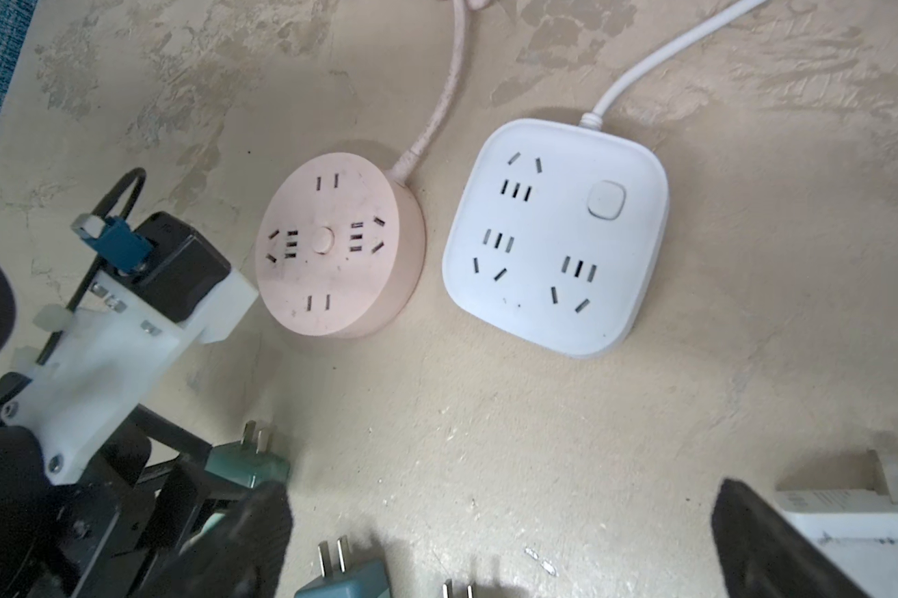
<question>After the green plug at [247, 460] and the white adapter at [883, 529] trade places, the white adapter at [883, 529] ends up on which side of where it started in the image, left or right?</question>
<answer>left</answer>
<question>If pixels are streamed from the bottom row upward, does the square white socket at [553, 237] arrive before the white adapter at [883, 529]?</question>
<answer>no</answer>
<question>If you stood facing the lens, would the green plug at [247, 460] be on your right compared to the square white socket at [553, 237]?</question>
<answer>yes</answer>
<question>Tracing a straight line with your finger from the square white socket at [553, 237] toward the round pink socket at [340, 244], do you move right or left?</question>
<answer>left</answer>
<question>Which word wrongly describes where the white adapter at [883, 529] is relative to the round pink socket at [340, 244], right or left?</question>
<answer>left</answer>
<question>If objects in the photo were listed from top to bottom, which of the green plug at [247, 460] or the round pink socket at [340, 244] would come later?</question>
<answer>the green plug</answer>
